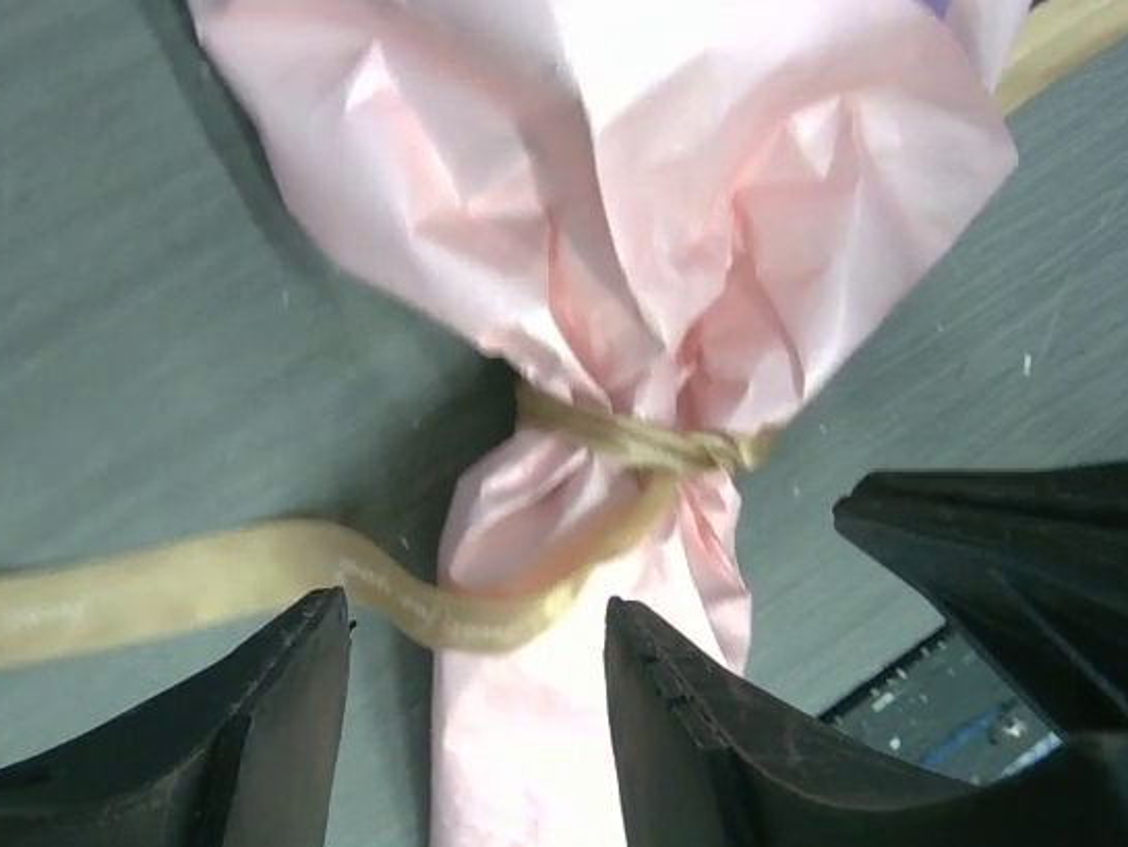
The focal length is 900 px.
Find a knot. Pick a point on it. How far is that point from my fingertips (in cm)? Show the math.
Where the fingertips would meet: at (469, 609), depth ≈ 14.9 cm
Knot: at (644, 446), depth ≈ 21.6 cm
Ahead = object depth − fingertip depth = 21.6 − 14.9 = 6.7 cm
Right of the fingertips ≈ 4.1 cm
Down from the fingertips ≈ -3.1 cm
Distance = √(ahead² + right² + down²) = √(6.7² + 4.1² + (-3.1)²) = 8.4 cm
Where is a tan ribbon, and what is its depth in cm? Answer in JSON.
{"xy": [34, 616], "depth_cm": 22.8}
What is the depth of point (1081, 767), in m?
0.04
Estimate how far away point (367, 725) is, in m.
0.28
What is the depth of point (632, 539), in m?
0.22
